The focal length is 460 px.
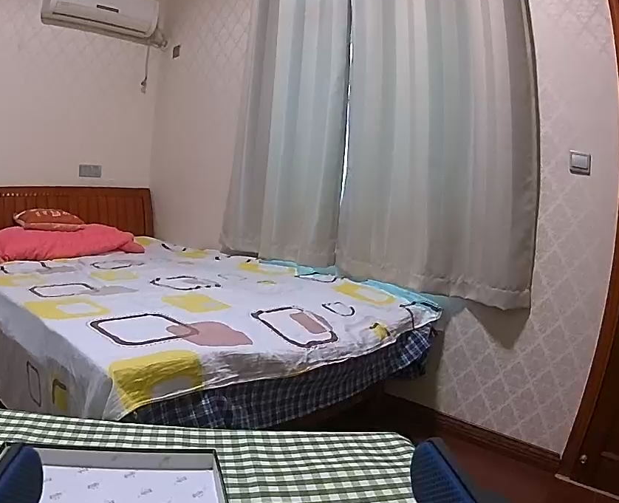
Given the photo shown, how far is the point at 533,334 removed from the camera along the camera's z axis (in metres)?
1.655

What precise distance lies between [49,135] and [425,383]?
8.725 ft

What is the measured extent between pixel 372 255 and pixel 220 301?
82.7 cm

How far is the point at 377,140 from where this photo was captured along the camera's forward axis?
6.548 feet

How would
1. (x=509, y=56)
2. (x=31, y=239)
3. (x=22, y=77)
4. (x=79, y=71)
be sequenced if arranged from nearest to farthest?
(x=509, y=56) < (x=31, y=239) < (x=22, y=77) < (x=79, y=71)

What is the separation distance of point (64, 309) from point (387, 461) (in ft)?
3.119

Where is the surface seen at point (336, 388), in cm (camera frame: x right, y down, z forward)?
(9.1, 42.0, 136.8)

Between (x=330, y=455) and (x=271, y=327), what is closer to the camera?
(x=330, y=455)

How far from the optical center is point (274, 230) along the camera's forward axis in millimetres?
2333

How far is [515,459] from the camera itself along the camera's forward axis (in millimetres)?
1639

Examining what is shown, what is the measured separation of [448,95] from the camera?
178.6cm

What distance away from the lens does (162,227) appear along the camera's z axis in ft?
10.225

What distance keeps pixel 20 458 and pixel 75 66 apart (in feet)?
10.598

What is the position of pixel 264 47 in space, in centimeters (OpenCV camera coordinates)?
(-20.7, -116.4, 238.7)

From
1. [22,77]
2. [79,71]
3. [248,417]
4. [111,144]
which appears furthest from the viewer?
[111,144]

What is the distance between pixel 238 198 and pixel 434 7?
1.470m

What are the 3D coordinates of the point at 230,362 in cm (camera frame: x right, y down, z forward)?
(-17.7, 25.1, 99.7)

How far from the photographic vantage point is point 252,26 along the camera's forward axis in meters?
2.380

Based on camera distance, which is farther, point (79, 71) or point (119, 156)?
point (119, 156)

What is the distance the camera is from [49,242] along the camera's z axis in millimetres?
2128

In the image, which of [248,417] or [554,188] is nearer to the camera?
[248,417]

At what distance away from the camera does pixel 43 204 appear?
98.41 inches

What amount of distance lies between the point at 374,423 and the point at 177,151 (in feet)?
7.229
